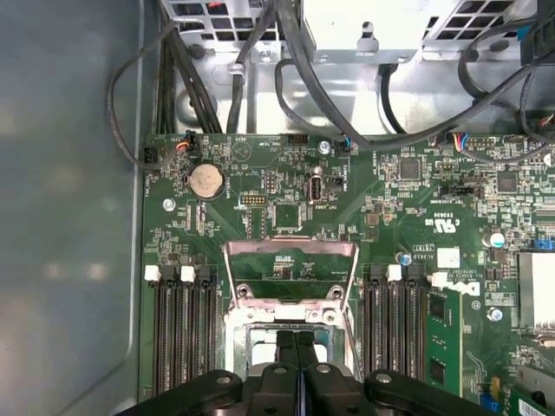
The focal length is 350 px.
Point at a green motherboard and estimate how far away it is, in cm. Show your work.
Position in the image: (408, 255)
Endpoints: (143, 268), (545, 276)
Apparent size = √((545 − 143)² + (276 − 268)²) = 402 px
Physical size ≈ 22.5 cm
Depth = focal length × physical size / apparent size = 350 × 22.5 / 402 = 19.6 cm
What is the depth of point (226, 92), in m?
0.231
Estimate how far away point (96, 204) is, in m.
0.164
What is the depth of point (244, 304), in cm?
20.0
